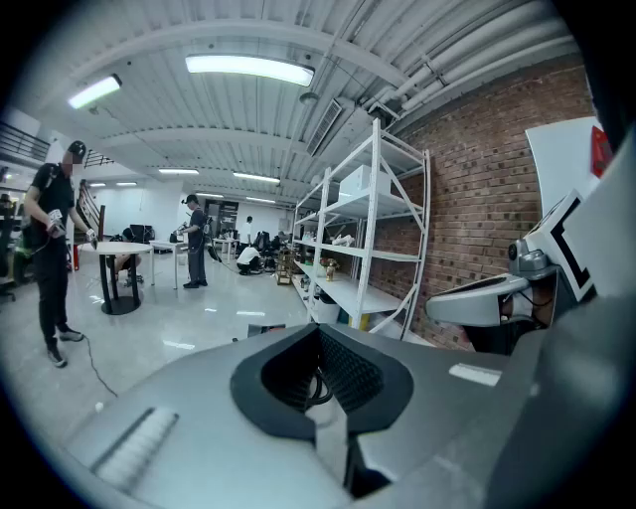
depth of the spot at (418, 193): 1.22m
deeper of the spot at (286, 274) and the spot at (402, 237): the spot at (286, 274)
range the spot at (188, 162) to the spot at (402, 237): 5.18m
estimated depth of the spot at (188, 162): 2.97m
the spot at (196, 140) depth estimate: 2.14m
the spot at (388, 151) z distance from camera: 1.02m
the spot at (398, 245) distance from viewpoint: 1.43m
